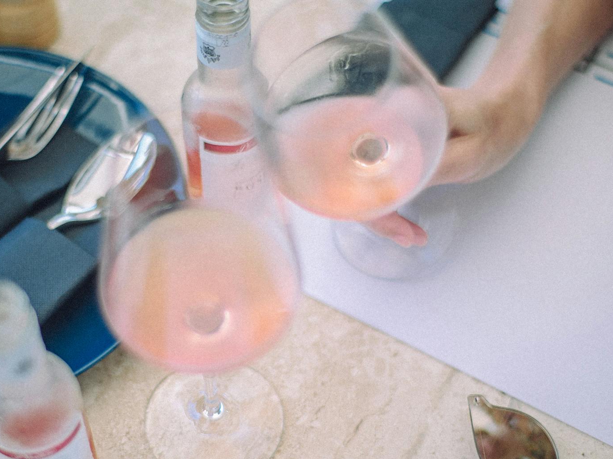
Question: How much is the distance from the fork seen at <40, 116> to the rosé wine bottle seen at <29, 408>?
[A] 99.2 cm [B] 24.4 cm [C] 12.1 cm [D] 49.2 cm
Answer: B

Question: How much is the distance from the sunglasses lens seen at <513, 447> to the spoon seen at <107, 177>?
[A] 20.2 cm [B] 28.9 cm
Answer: B

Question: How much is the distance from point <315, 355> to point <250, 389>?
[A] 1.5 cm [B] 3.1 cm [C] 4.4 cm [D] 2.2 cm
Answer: C

